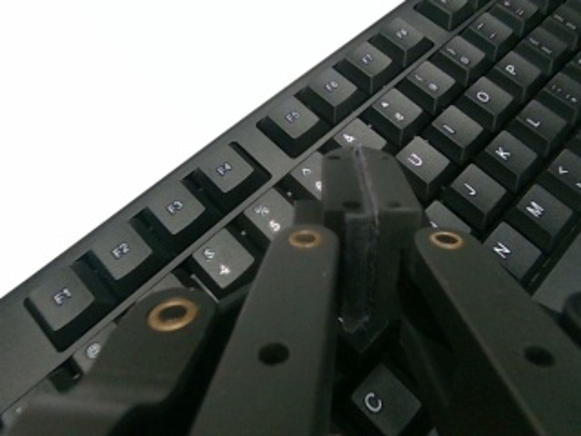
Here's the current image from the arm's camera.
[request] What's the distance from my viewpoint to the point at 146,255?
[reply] Looks like 115 mm.
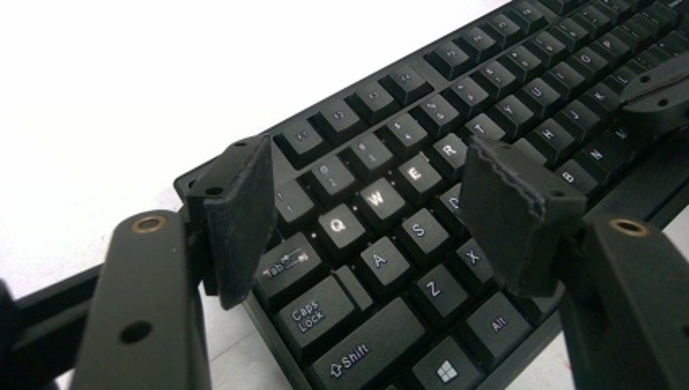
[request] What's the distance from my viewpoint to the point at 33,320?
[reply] Looks like 61 mm.
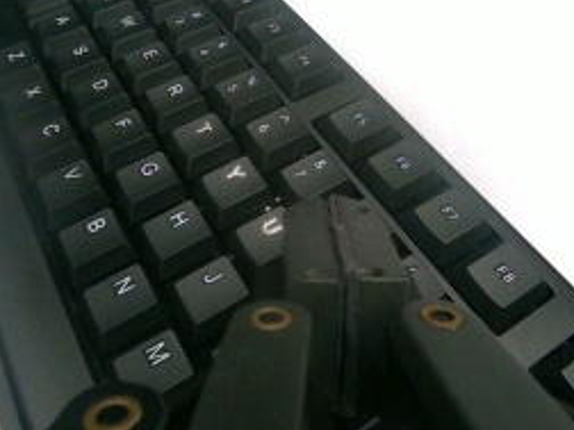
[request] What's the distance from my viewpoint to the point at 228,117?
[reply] Looks like 146 mm.
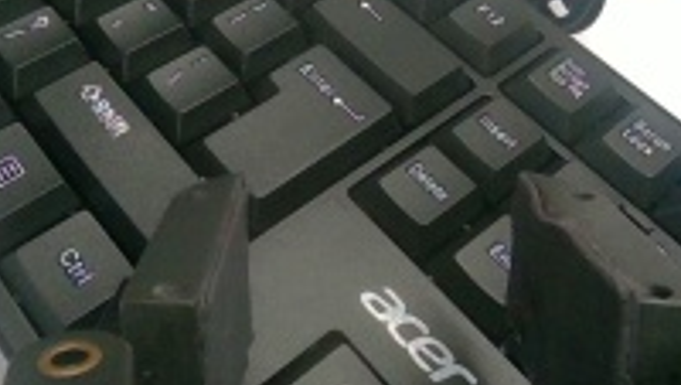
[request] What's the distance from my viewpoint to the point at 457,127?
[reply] Looks like 142 mm.
